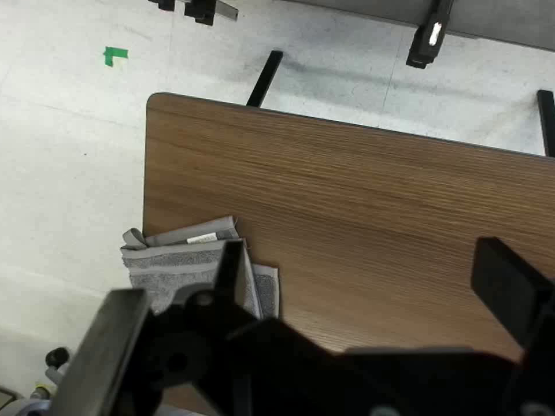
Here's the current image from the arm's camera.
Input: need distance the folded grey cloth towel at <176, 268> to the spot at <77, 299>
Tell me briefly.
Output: It's about 3.6 feet.
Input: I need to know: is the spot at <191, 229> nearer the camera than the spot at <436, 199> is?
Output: nope
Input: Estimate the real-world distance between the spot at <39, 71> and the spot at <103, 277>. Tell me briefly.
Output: Somewhere around 2.1 feet.
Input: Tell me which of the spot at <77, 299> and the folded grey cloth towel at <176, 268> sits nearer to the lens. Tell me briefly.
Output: The folded grey cloth towel at <176, 268>, I think.
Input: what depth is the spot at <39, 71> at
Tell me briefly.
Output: The camera is 4.0 feet from the spot at <39, 71>.
